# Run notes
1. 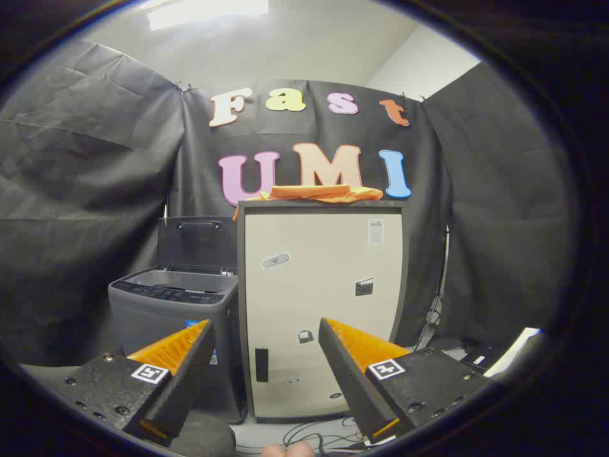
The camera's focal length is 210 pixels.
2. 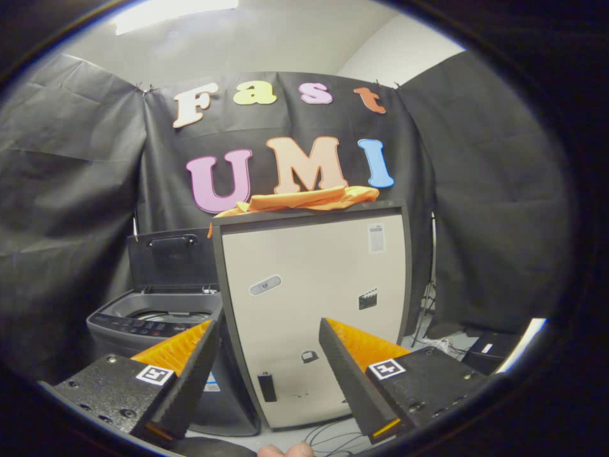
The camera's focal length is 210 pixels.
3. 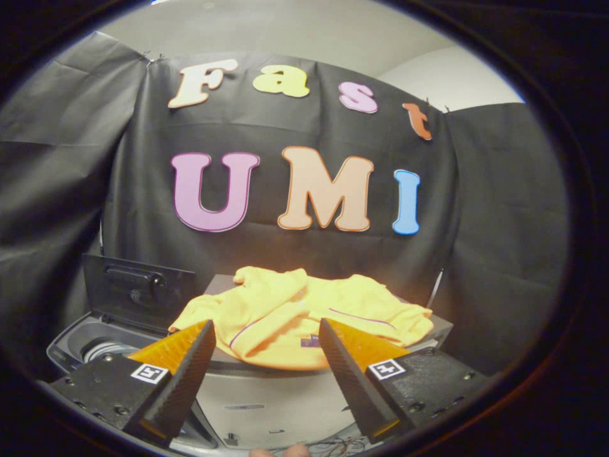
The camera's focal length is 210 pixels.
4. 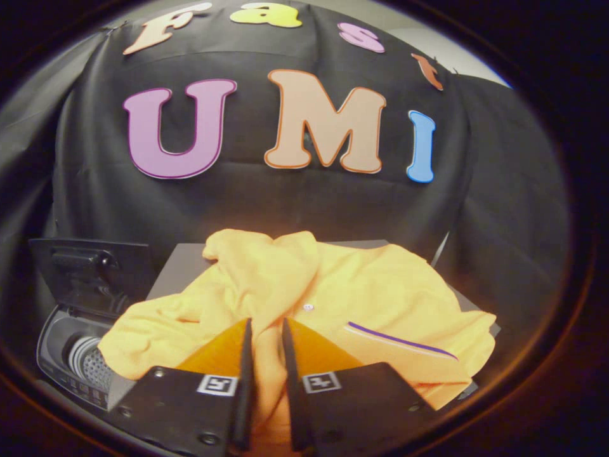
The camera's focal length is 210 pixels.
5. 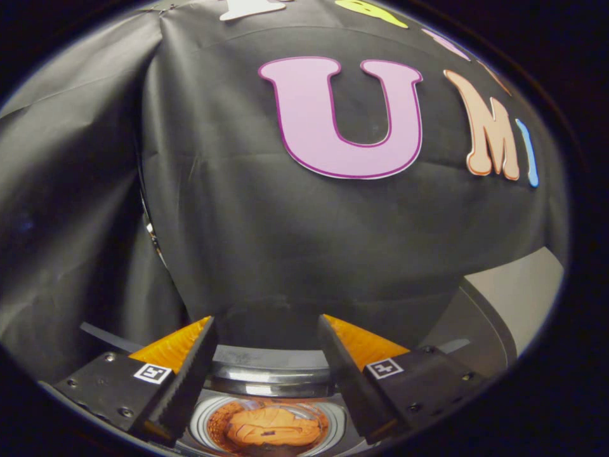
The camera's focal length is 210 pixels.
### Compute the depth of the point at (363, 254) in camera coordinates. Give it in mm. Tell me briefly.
Its depth is about 384 mm.

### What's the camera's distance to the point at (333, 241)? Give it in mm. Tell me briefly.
It's roughly 377 mm from the lens.

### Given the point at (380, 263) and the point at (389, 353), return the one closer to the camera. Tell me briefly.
Should be the point at (389, 353).

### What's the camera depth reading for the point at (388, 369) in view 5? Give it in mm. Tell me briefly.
About 66 mm.

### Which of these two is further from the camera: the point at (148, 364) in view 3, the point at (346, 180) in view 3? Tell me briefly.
The point at (346, 180) in view 3.

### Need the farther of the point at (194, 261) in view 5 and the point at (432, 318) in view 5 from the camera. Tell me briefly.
The farther one is the point at (432, 318) in view 5.

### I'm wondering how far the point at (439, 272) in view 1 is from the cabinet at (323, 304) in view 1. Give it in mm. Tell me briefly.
954 mm

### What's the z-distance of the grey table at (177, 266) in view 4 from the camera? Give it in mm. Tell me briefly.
About 225 mm.

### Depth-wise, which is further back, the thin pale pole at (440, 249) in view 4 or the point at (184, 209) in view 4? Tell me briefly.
The thin pale pole at (440, 249) in view 4 is further away.

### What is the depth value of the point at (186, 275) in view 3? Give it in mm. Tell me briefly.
The point at (186, 275) in view 3 sits about 392 mm away.

